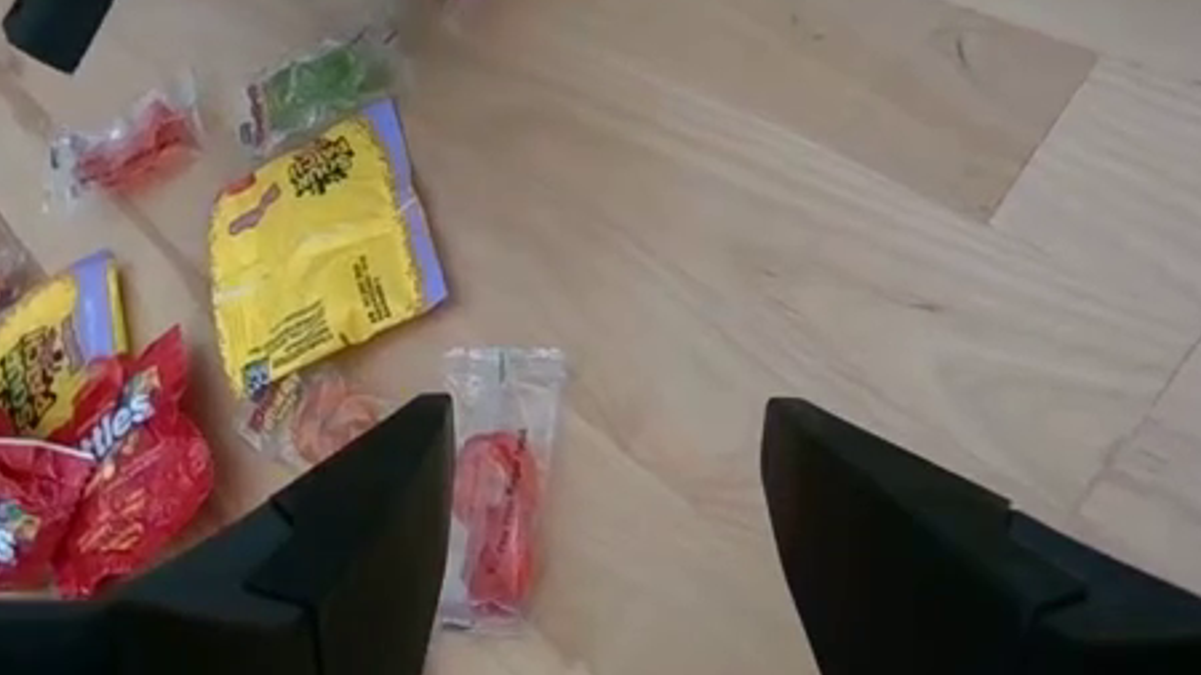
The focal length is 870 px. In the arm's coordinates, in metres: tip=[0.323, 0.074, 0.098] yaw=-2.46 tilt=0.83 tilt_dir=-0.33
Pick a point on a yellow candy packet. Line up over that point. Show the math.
Yellow candy packet: at (329, 273)
Where the gripper would land: (808, 483)
Gap right in the picture ≈ -0.133 m
Gap up in the picture ≈ 0.067 m
Picture right, in the arm's axes = (cos(yaw), sin(yaw)) = (cos(-2.46), sin(-2.46)) = (-0.777, -0.630)
Picture up, in the arm's axes = (-sin(yaw), cos(yaw)) = (0.630, -0.777)
Move = gap right × picture right + gap up × picture up = -0.133 × (-0.777, -0.630) + 0.067 × (0.630, -0.777) = (0.146, 0.032) m
Target = tip + move = (0.323, 0.074) + (0.146, 0.032) = (0.469, 0.106) m
Length of the move = √(0.146² + 0.032²) = 0.149 m
Lined up to begin with (within 0.02 m)? 0.149 ≥ 0.02, so no
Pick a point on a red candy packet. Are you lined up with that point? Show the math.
Red candy packet: at (150, 481)
Where the gripper would land: (808, 483)
Gap right in the picture ≈ -0.196 m
Gap up in the picture ≈ 0.006 m
Picture right, in the arm's axes = (cos(yaw), sin(yaw)) = (cos(-2.46), sin(-2.46)) = (-0.777, -0.630)
Picture up, in the arm's axes = (-sin(yaw), cos(yaw)) = (0.630, -0.777)
Move = gap right × picture right + gap up × picture up = -0.196 × (-0.777, -0.630) + 0.006 × (0.630, -0.777) = (0.156, 0.119) m
Target = tip + move = (0.323, 0.074) + (0.156, 0.119) = (0.479, 0.193) m
Length of the move = √(0.156² + 0.119²) = 0.196 m
Lined up (within 0.02 m)? 0.196 ≥ 0.02, so no
